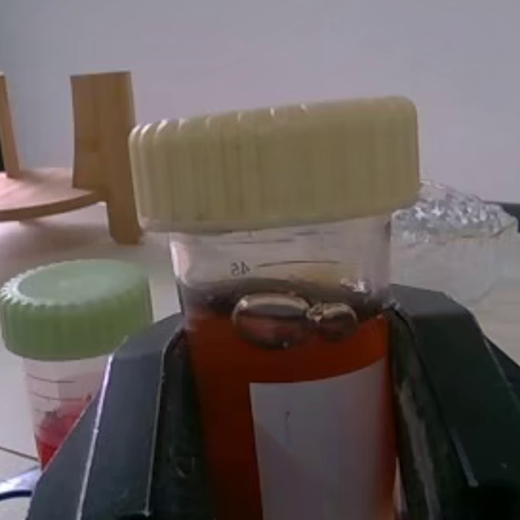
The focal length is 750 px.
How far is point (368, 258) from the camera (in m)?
0.08
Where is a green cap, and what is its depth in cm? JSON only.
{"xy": [73, 309], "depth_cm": 15.5}
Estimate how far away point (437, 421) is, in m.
0.07
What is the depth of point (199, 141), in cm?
7.6
